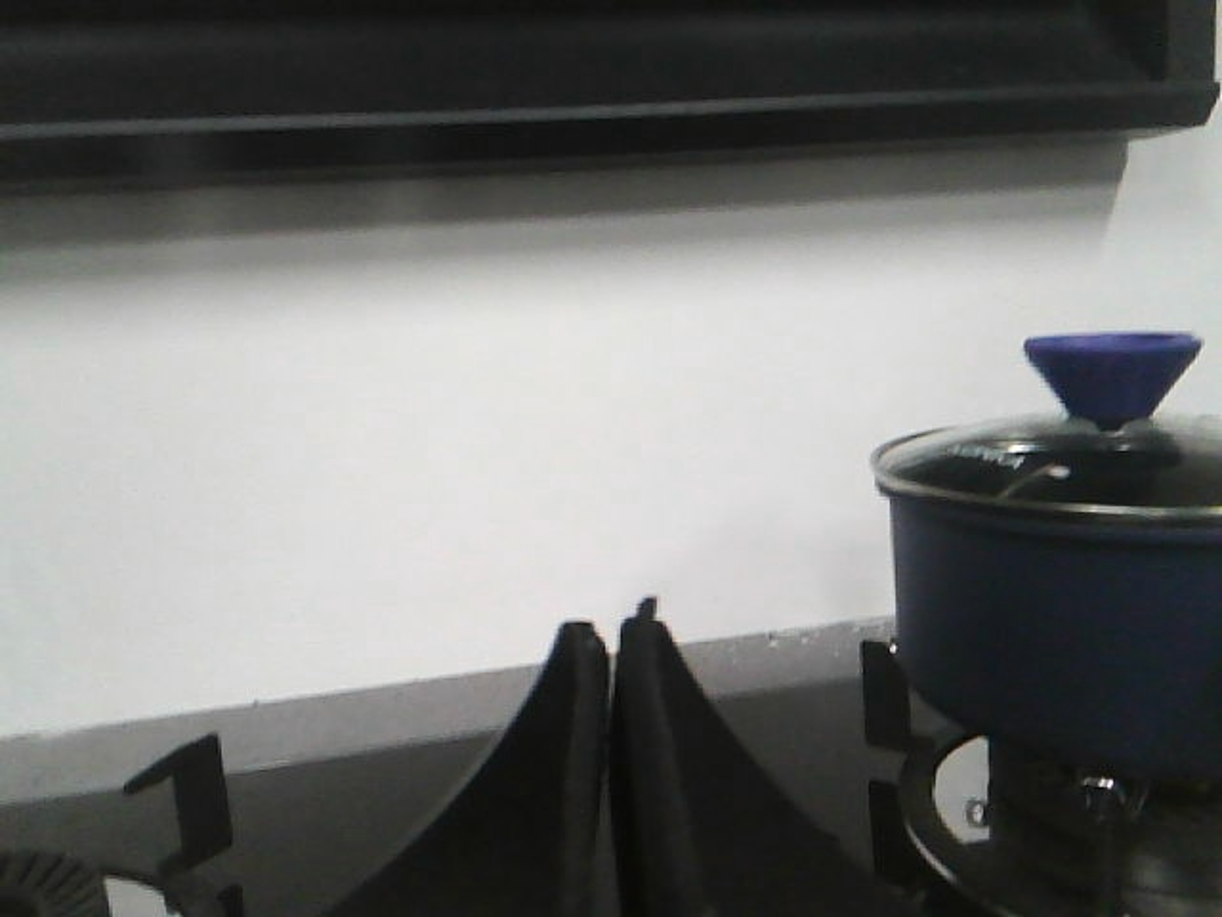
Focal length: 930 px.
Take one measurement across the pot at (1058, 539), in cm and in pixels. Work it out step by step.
Physical size ≈ 14.2 cm
Edge pixels: (1047, 339), (1047, 753)
Apparent size = 753 - 339 = 414 px
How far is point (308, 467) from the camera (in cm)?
55.8
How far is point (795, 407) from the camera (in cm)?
60.9
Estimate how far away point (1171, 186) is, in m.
0.64
